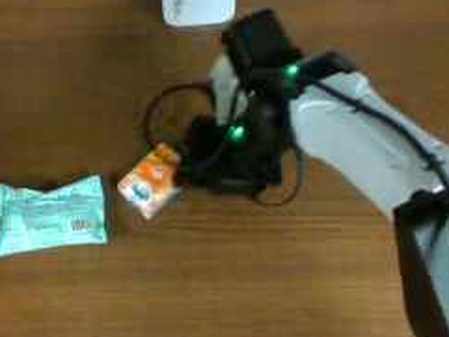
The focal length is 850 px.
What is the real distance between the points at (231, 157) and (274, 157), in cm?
4.3
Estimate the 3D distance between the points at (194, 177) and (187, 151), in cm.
5.0
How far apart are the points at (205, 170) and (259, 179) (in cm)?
6.6
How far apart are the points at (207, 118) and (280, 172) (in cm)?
9.7
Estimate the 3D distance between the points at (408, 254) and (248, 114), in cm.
31.4
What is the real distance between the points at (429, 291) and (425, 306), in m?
0.021
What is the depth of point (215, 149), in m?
0.854
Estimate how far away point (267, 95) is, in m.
0.718
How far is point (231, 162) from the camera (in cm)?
84.9
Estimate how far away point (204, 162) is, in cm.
84.0
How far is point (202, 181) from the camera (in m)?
0.866
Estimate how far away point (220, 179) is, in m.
0.854
